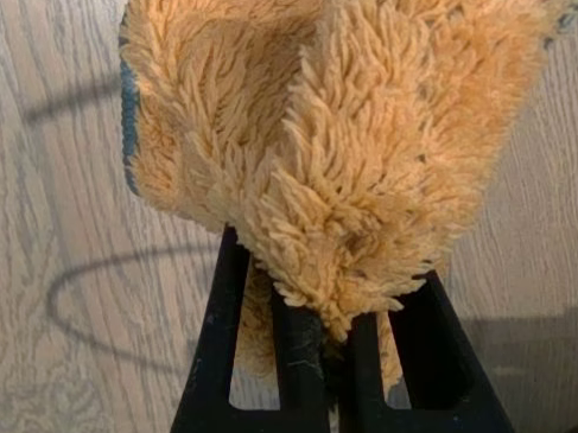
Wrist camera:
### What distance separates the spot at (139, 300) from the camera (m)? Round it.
0.56 m

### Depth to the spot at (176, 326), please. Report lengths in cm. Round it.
57 cm

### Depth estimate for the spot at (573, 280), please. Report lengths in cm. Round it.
56 cm

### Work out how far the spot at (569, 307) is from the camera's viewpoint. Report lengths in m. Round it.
0.57 m

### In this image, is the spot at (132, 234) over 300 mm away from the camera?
yep

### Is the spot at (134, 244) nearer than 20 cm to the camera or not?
nope

